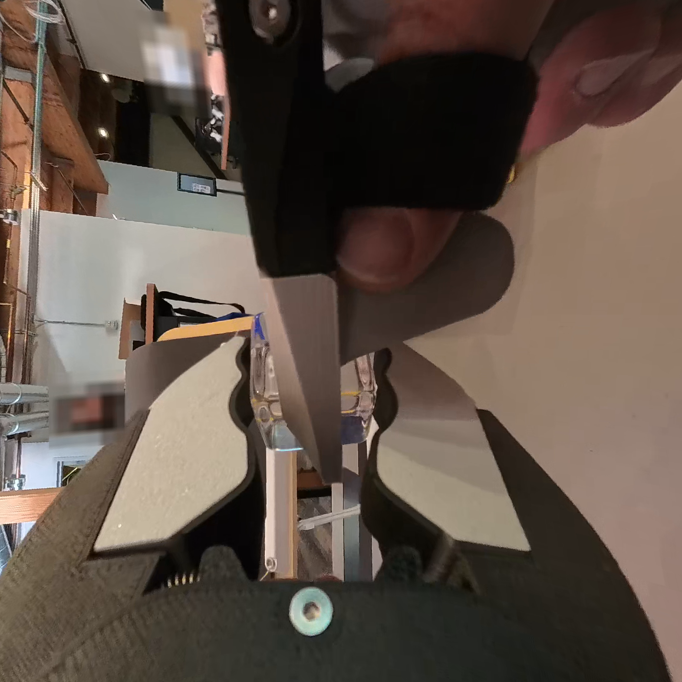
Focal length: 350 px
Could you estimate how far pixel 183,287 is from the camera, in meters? 4.458 meters
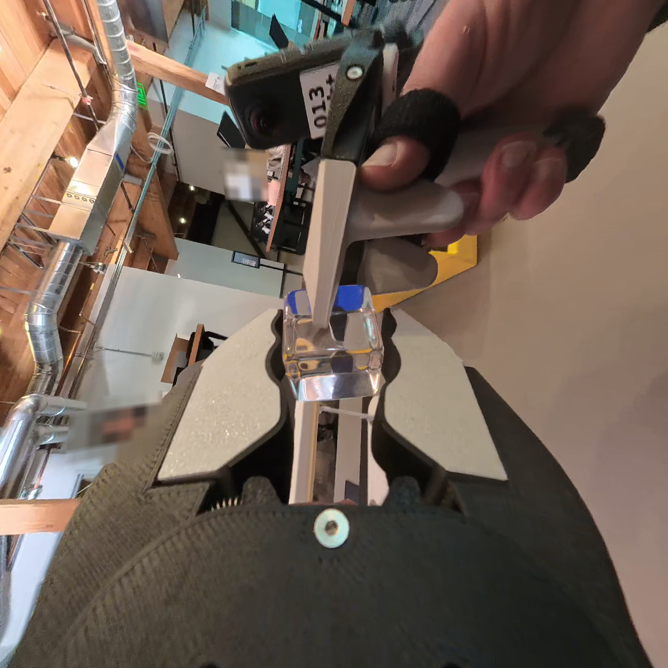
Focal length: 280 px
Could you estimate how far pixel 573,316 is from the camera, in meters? 0.243 meters
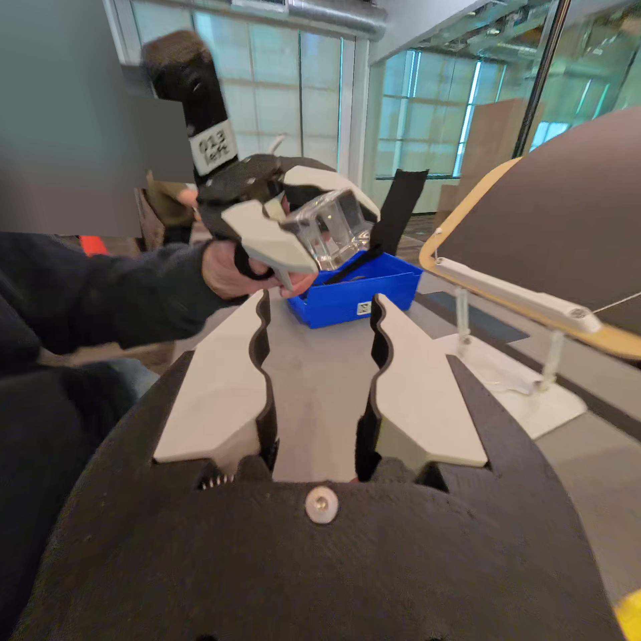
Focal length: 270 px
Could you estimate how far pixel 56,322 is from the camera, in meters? 0.327 meters
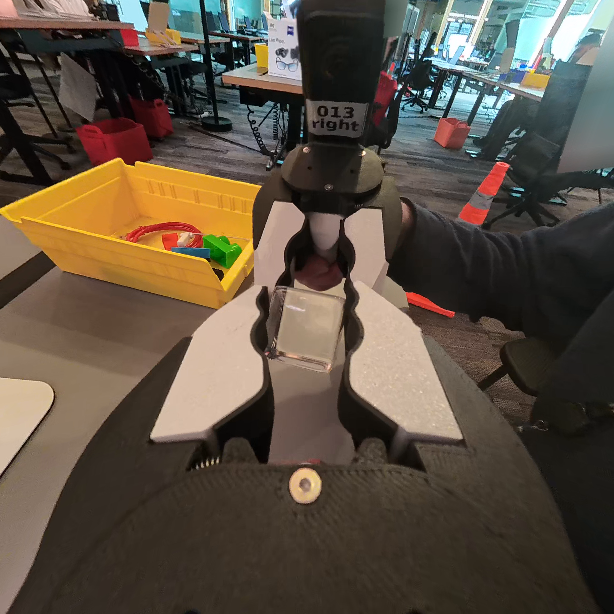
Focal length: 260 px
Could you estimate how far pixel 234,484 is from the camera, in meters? 0.049 meters
